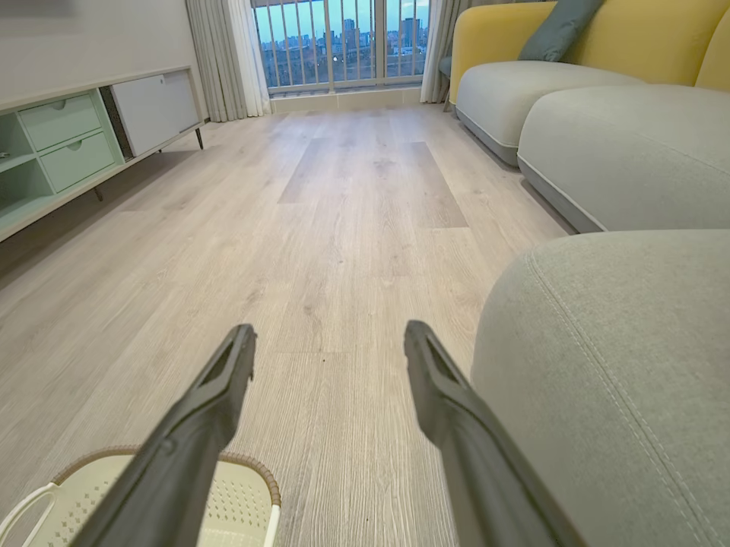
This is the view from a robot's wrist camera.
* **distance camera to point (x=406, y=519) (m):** 0.554
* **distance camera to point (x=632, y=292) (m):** 0.377
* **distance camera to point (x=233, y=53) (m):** 3.198
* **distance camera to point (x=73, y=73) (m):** 1.740
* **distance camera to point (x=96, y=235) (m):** 1.464
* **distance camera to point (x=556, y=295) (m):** 0.419
